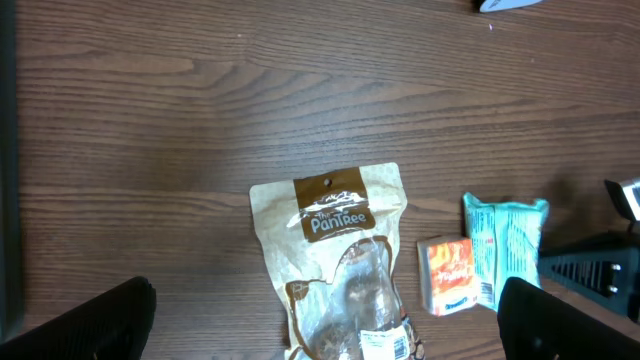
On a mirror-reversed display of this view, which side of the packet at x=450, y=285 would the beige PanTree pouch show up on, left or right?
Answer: right
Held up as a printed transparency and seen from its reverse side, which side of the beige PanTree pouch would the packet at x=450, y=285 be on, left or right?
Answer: left
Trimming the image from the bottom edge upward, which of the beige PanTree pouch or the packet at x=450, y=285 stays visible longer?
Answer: the beige PanTree pouch
